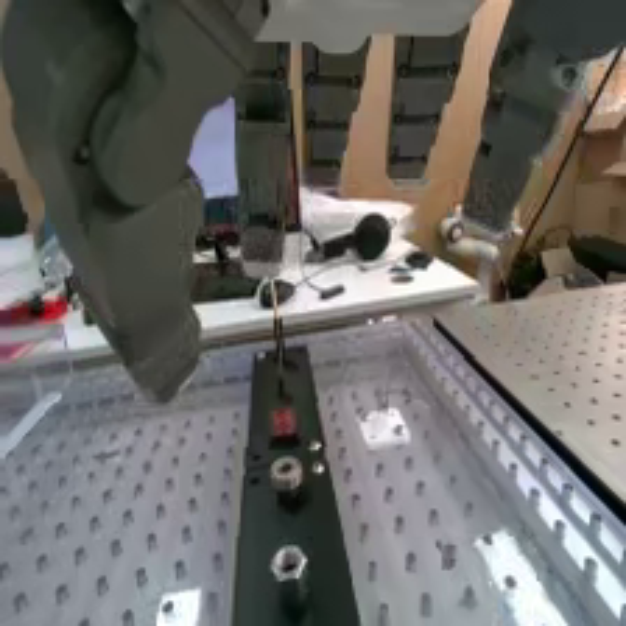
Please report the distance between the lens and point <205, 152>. 110.3 centimeters from the camera.
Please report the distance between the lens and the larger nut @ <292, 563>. 21.5 centimeters from the camera.
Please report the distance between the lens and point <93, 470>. 33.9 centimeters from the camera.
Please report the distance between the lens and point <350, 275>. 102.7 centimeters from the camera.
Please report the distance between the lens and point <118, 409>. 42.3 centimeters from the camera.
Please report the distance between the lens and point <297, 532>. 25.1 centimeters from the camera.
